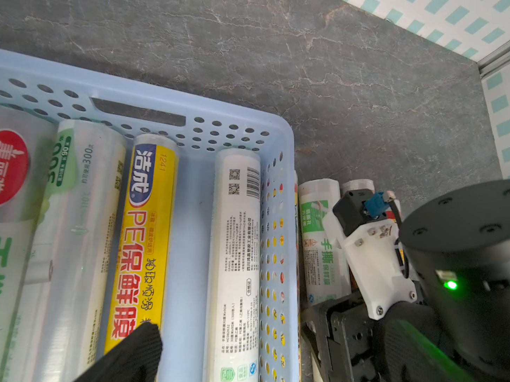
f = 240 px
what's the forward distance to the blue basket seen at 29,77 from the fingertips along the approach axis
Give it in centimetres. 11.2 centimetres
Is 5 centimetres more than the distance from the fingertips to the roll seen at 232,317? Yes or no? No
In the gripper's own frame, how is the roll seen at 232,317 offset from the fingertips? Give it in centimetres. Left 3.1 centimetres; down 8.1 centimetres; forward 7.4 centimetres
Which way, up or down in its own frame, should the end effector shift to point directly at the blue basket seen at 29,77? Up
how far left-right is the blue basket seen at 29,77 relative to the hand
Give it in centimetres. Left 15.9 centimetres
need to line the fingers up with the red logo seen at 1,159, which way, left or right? Left
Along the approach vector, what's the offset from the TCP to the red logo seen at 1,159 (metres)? 0.097 metres
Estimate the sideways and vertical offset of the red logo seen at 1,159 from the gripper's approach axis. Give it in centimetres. Left 18.7 centimetres; up 4.0 centimetres
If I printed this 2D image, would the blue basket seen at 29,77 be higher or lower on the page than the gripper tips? Higher
